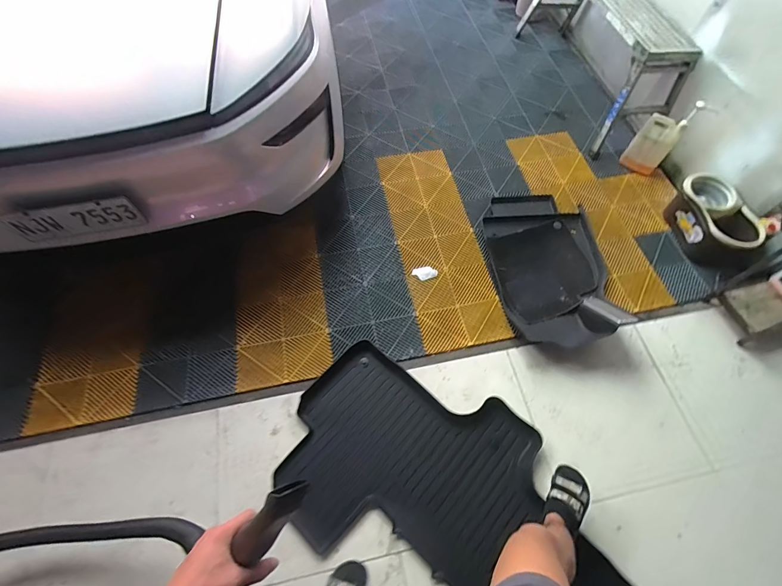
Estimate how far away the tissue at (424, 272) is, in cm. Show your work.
Endpoints: (412, 275), (437, 270)
Physical size: about 12.1 cm
Apparent size = sqrt((437 - 412)^2 + (275 - 270)^2) = 25 px
Focal length: about 360 px
Depth = focal length * physical size / apparent size = 360 * 12.1 / 25 = 174.2 cm
